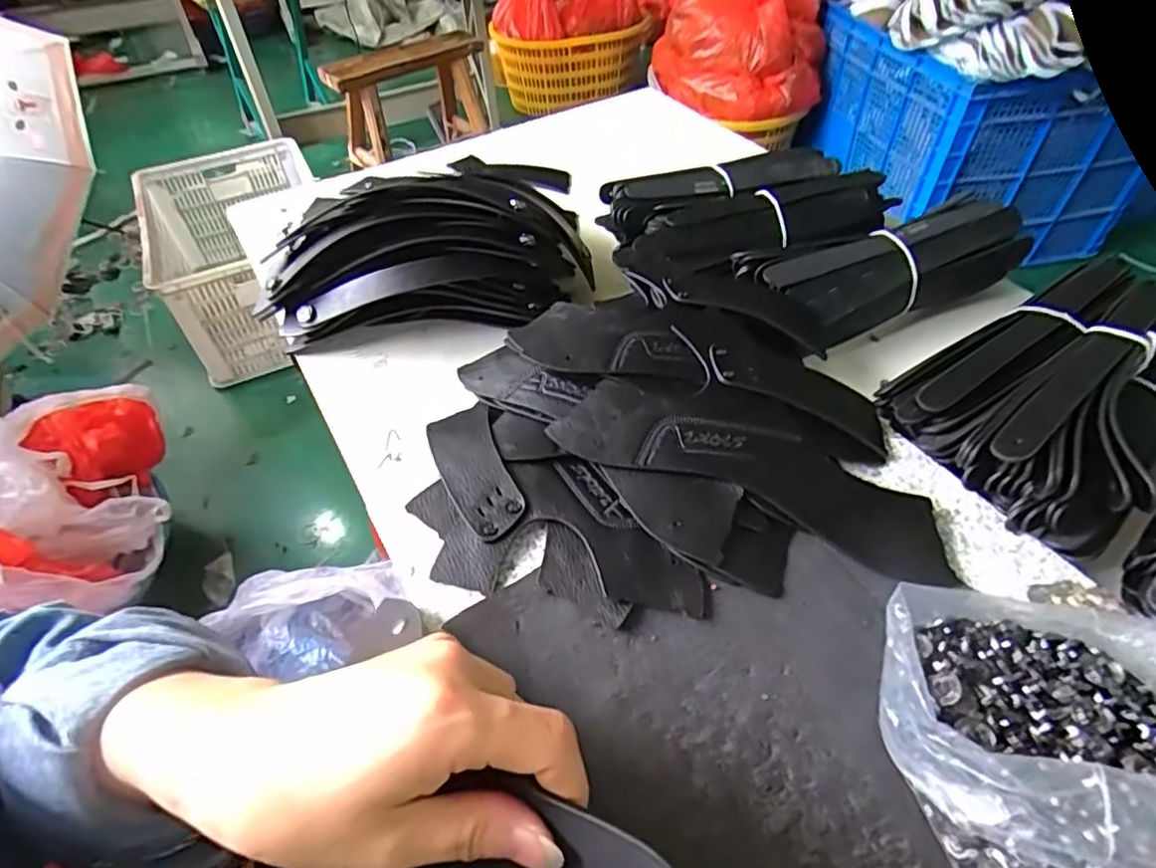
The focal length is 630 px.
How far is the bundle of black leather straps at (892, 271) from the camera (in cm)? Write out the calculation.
Opposite edges: (793, 301), (1022, 220)
Actual size ≈ 18.2 cm
Size in the image = √((1022 − 793)² + (301 − 220)²) = 243 px
Depth = focal length × actual size ÷ size in the image = 630 × 18.2 ÷ 243 = 47.2 cm
